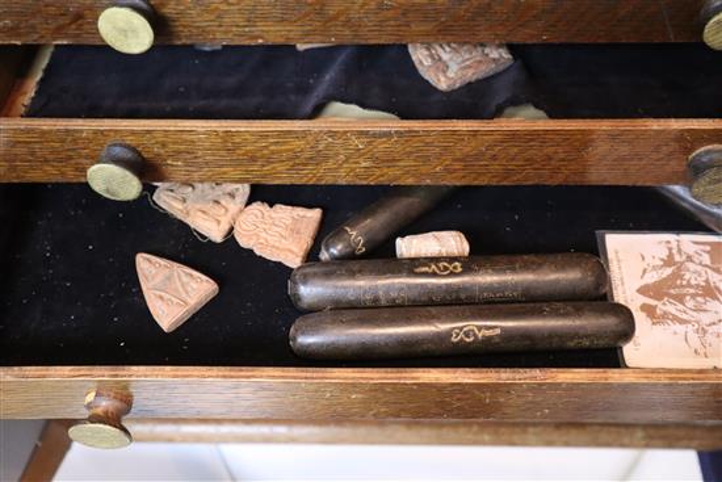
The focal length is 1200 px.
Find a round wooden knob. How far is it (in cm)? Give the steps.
Position in the image: (104, 420)
Edges: (89, 445), (120, 392)
Size in the image = √((120 − 89)² + (445 − 392)²) = 61 px
Actual size ≈ 2.9 cm
Distance = focal length × actual size ÷ size in the image = 1200 × 2.9 ÷ 61 = 57.0 cm
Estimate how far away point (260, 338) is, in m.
0.588
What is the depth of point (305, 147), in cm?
54.6
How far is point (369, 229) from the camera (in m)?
0.600
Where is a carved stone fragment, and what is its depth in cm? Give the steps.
Position in the image: (458, 62)
Edges: (414, 63), (512, 61)
Size in the image = √((512 − 414)² + (63 − 61)²) = 98 px
Actual size ≈ 5.0 cm
Distance = focal length × actual size ÷ size in the image = 1200 × 5.0 ÷ 98 = 61.2 cm
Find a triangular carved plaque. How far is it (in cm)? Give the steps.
Position in the image: (172, 289)
Edges: (135, 263), (198, 309)
Size in the image = √((198 − 135)² + (309 − 263)²) = 78 px
Actual size ≈ 3.9 cm
Distance = focal length × actual size ÷ size in the image = 1200 × 3.9 ÷ 78 = 60.0 cm
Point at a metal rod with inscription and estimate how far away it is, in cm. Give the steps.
Position in the image: (461, 331)
Edges: (290, 336), (632, 323)
Size in the image = √((632 − 290)² + (336 − 323)²) = 342 px
Actual size ≈ 15.9 cm
Distance = focal length × actual size ÷ size in the image = 1200 × 15.9 ÷ 342 = 55.8 cm
